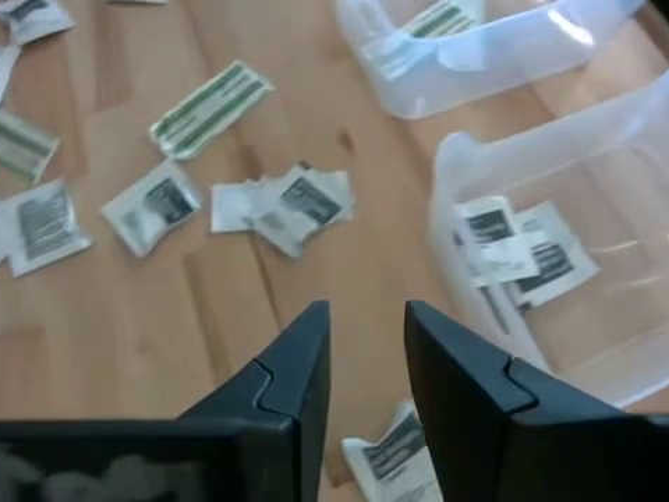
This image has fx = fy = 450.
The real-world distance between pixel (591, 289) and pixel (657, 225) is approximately 68 mm.
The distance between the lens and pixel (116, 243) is 288 mm.
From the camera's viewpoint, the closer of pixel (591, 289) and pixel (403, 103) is pixel (591, 289).
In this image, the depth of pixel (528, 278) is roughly 271 mm.
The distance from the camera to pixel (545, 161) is 299 mm.
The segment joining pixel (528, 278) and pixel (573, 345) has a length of 46 mm.
